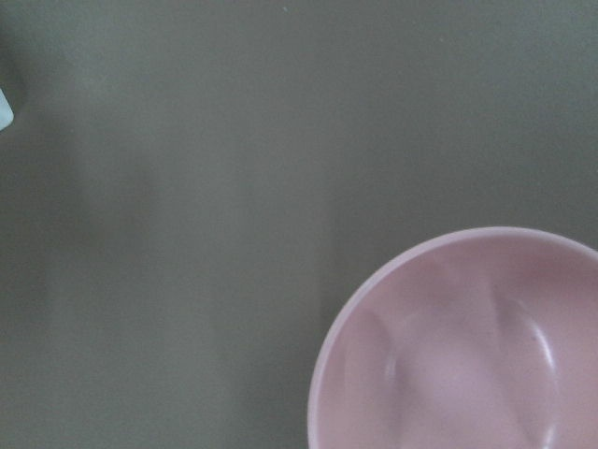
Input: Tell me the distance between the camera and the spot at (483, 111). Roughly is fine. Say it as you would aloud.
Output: Twenty-one centimetres.
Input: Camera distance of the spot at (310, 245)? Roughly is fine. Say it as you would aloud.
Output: Twenty-one centimetres.
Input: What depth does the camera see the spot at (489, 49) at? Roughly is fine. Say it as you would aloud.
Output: Twenty-two centimetres.
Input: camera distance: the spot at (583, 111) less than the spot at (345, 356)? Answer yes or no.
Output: No.
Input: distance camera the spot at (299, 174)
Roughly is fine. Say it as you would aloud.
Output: Twenty-one centimetres.
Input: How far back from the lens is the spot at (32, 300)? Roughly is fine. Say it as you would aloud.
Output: Twenty-two centimetres.
